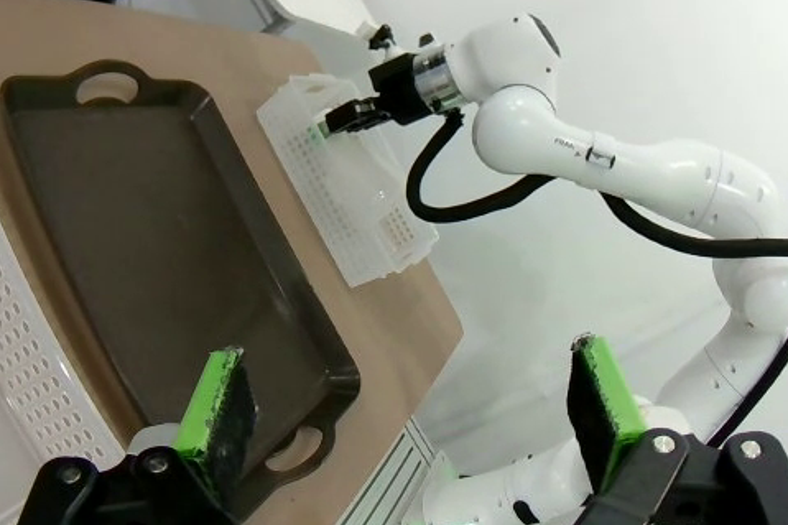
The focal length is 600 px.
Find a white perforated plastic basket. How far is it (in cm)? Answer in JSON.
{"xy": [346, 176], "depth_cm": 74.5}
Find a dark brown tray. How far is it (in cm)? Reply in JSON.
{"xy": [178, 259], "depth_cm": 51.3}
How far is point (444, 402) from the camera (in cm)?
179.7
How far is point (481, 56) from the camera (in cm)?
71.3
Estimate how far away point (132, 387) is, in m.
0.40
